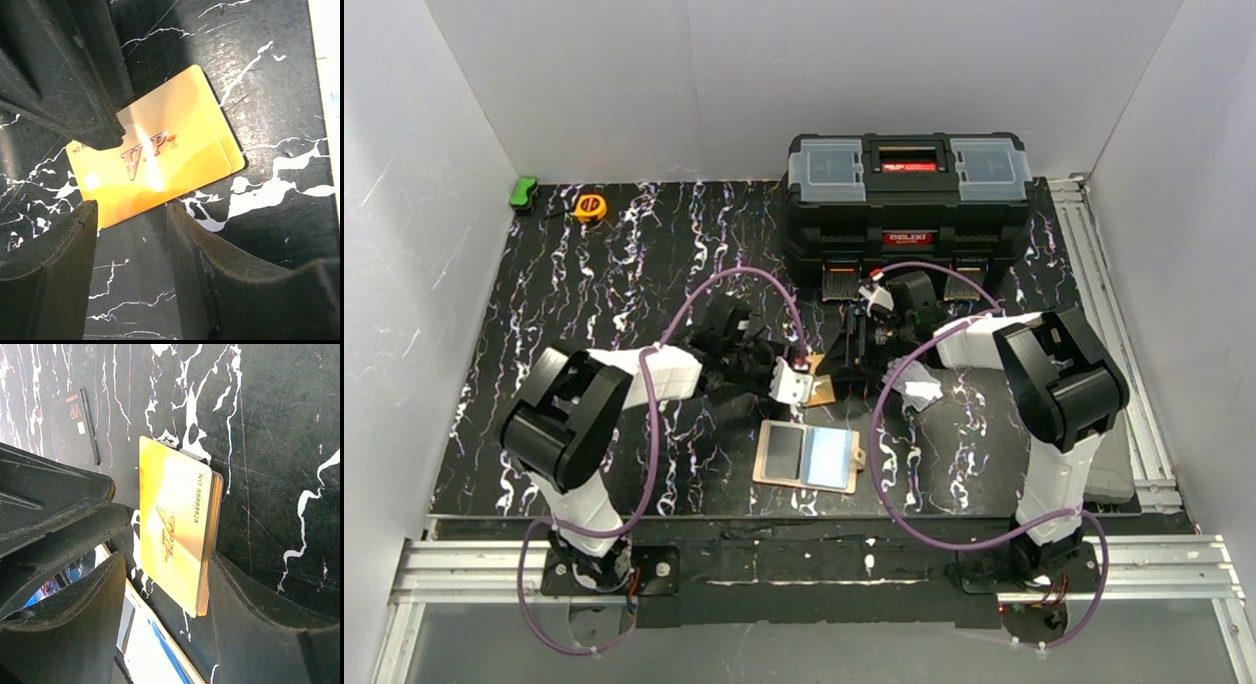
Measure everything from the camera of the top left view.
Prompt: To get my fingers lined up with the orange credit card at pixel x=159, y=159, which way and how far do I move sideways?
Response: right 15 mm

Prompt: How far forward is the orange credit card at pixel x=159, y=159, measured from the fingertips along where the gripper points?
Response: 24 mm

